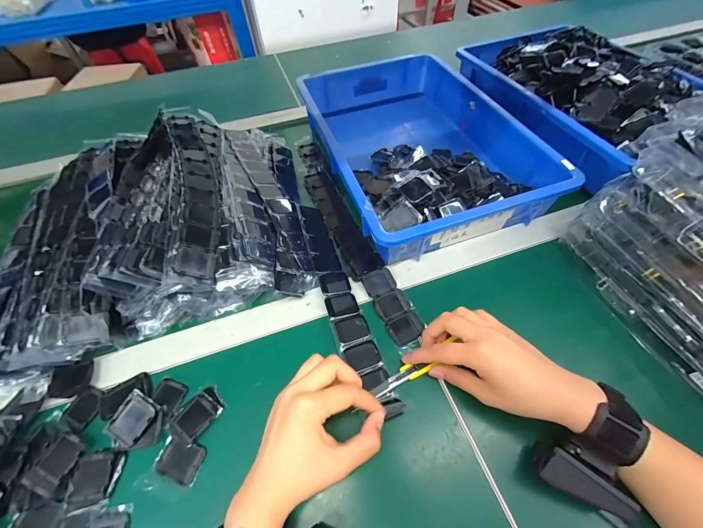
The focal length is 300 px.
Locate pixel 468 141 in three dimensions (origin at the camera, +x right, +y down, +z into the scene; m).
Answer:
(0.216, -0.227, 0.564)

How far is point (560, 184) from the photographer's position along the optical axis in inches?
14.29

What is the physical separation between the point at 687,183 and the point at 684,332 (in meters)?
0.146

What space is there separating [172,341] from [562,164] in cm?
55.5

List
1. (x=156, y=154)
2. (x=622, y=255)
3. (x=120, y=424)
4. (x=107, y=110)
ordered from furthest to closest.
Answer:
(x=107, y=110), (x=156, y=154), (x=622, y=255), (x=120, y=424)

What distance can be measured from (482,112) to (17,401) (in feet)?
2.409

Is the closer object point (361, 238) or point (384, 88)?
point (361, 238)

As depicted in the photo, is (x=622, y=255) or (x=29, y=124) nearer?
(x=622, y=255)

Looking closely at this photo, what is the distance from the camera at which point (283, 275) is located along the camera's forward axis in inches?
14.94

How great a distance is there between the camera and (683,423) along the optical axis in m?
0.325

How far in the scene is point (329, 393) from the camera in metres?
0.249

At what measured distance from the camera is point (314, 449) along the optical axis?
238 millimetres

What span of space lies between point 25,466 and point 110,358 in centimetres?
10.8

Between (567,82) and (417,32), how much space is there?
0.570 m

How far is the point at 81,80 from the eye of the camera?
137.7cm

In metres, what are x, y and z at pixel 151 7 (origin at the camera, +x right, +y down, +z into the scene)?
(-0.688, -0.880, 1.046)

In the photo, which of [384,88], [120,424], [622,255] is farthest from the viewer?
[384,88]

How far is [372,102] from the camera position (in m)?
0.666

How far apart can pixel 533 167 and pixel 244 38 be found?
1.200 metres

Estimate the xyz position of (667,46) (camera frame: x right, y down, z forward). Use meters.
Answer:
(0.729, -0.501, 0.703)

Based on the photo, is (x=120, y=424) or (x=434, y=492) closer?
(x=120, y=424)

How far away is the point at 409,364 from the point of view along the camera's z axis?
0.327 metres

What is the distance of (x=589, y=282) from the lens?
14.99 inches
